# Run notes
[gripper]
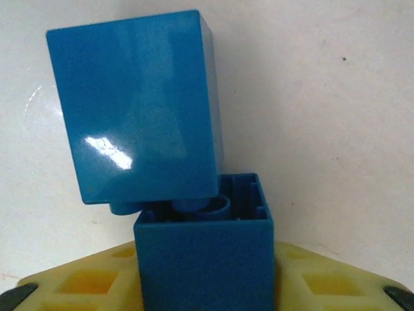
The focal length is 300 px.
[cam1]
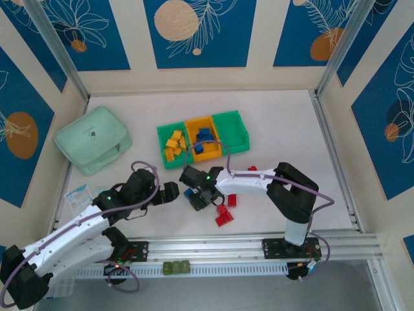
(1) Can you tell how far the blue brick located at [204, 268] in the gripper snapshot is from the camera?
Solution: Close to 7.0 cm.
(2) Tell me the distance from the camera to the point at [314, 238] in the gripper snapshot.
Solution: Roughly 10.0 cm from the viewpoint.
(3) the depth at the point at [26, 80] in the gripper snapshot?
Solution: The depth is 9.4 cm.
